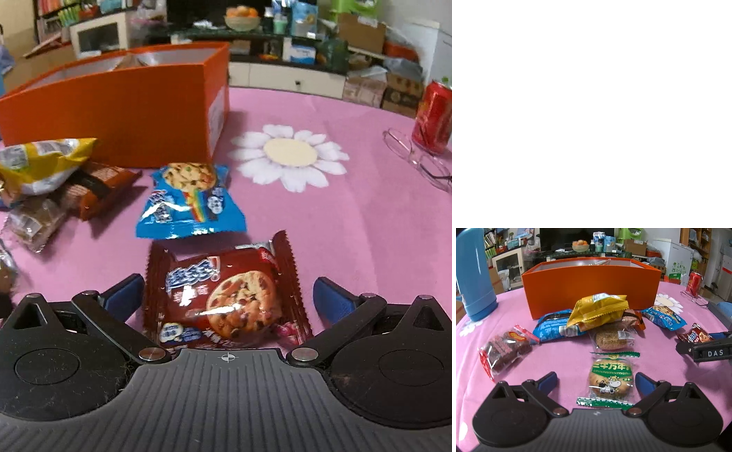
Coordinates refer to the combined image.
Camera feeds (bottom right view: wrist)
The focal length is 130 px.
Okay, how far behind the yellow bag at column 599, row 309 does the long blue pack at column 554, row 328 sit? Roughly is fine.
around 35 millimeters

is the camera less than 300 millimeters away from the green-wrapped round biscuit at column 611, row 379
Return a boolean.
true

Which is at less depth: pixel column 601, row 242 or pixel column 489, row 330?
pixel column 489, row 330

